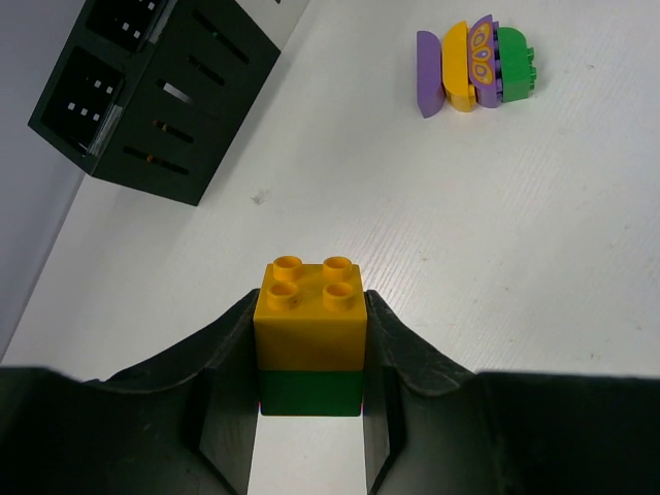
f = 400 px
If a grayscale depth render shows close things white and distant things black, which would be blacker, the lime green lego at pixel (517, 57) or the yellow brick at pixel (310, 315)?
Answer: the lime green lego
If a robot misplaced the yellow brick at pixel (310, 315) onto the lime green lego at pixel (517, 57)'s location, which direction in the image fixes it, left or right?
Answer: left
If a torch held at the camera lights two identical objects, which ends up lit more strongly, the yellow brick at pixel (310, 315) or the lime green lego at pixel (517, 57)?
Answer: the yellow brick
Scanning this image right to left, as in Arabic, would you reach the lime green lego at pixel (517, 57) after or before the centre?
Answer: before
